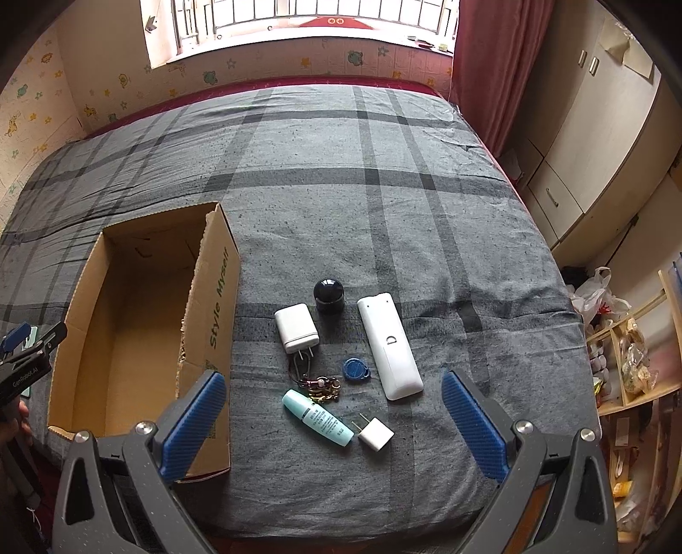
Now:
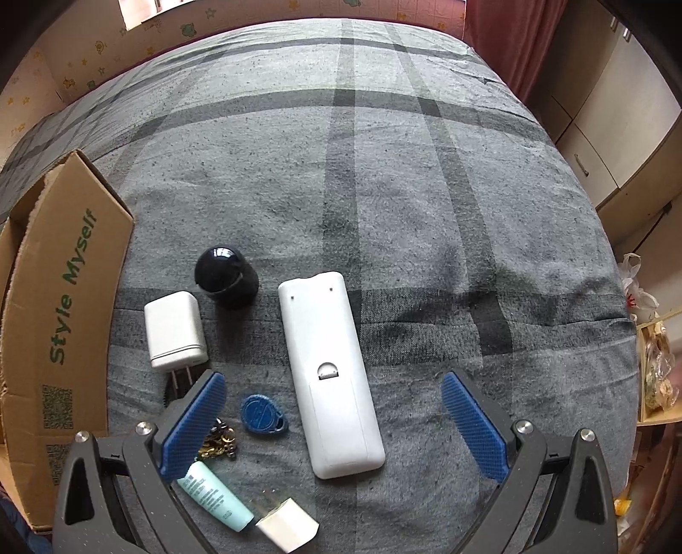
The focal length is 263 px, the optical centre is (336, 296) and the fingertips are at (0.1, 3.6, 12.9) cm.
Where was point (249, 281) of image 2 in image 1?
[343, 298]
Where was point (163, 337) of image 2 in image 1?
[293, 329]
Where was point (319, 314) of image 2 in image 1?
[383, 314]
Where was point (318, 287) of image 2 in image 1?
[380, 300]
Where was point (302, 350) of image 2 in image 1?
[377, 331]
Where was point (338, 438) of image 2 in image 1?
[401, 371]
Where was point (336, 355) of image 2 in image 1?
[394, 333]
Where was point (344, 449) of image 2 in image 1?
[404, 377]
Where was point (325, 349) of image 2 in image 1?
[388, 331]
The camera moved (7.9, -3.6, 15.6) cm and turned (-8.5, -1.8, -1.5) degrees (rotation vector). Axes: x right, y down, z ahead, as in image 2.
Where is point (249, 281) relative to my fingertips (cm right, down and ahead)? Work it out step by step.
In image 1: (343, 298)
Lens distortion: small
With the camera's turn undone = (343, 298) rotated by (8.5, 1.8, 1.5) degrees = (352, 259)
Parallax in x = 352 − 249 = 103 px
Pixels from centre = 352 − 336 = 16 px
Depth = (focal length × move right − pixels from centre × move ahead) / parallax = (263 × 7.9 − 16 × 15.6) / 103 = (2077.7 − 249.6) / 103 = 1828.1 / 103 = 17.7 cm
Right of the camera ≈ -6.2 cm
Down from the camera ≈ -1.0 cm
Offset = (right, down, depth) − fingertips = (-6.2, -1.0, 17.7) − (0.1, 3.6, 12.9) = (-6.3, -4.6, 4.8) cm
Between the fingers? no
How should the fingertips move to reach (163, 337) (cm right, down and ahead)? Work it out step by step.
In image 1: (293, 329)
Lens distortion: too large to triangulate
Depth ≈ 15.0 cm
Right of the camera ≈ -11.8 cm
Down from the camera ≈ 2.8 cm
Offset = (right, down, depth) − fingertips = (-11.8, 2.8, 15.0) − (0.1, 3.6, 12.9) = (-11.9, -0.8, 2.1) cm
Between the fingers? no
